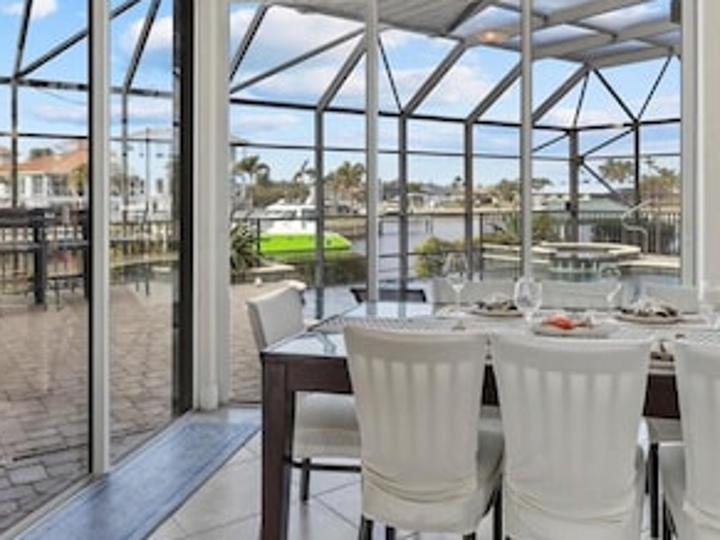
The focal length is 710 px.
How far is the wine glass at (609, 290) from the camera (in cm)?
426.2
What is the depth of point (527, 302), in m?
2.779
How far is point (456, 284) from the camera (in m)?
2.961
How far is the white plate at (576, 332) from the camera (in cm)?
236.3
